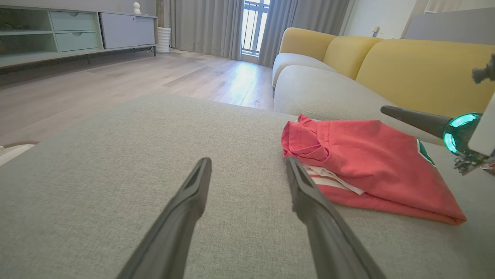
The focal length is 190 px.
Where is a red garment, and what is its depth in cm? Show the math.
Location: (361, 149)
Edges: (284, 149), (441, 177)
Apparent span = sqrt((441 - 284)^2 + (177 - 149)^2) = 159 px
True span: about 20.0 cm
Depth = focal length * true span / apparent span = 190 * 20.0 / 159 = 23.9 cm
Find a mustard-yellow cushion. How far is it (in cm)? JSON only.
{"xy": [348, 49], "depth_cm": 174.6}
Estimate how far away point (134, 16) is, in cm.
204.5
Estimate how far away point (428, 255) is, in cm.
18.5
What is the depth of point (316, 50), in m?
2.488
